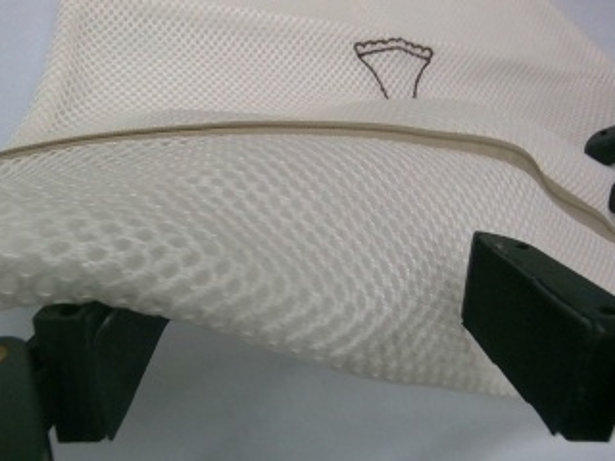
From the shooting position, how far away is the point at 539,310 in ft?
0.260

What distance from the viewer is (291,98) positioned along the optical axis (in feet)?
0.734

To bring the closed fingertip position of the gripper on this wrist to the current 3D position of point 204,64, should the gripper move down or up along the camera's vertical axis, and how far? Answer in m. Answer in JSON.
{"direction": "up", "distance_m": 0.095}

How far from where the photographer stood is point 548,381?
7.7 centimetres

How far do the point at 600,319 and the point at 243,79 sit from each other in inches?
7.67

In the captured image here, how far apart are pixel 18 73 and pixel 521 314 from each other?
0.749ft

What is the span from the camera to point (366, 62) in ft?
0.828

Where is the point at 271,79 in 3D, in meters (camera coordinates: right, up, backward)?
(-0.020, 0.082, -0.225)

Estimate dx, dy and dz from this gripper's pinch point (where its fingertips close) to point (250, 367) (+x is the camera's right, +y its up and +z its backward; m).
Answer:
(-0.022, -0.043, -0.039)

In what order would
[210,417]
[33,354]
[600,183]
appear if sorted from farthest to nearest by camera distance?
[600,183] > [210,417] > [33,354]

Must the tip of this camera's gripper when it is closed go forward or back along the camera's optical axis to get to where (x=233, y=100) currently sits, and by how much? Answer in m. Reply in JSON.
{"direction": "forward", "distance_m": 0.098}

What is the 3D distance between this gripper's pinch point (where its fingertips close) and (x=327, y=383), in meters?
0.068

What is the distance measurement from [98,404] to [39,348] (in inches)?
0.53

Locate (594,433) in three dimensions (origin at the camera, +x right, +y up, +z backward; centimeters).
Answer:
(4.8, -3.4, -7.4)

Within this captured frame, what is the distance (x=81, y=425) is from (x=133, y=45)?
0.198 m

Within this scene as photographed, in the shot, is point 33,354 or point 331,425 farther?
point 331,425

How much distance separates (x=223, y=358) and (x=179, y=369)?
0.016 meters

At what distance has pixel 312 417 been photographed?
151mm

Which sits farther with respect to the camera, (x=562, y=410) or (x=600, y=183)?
(x=600, y=183)

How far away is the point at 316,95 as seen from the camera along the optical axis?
230mm

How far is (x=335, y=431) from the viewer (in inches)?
5.95

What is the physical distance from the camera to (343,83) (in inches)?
9.44

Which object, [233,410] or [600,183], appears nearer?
[233,410]

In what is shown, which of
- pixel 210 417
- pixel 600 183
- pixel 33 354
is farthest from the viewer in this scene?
pixel 600 183

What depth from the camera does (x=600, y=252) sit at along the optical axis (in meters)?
0.196

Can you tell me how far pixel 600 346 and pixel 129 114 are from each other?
189 mm

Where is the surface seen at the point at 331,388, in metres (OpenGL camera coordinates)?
(0.009, -0.060, -0.159)
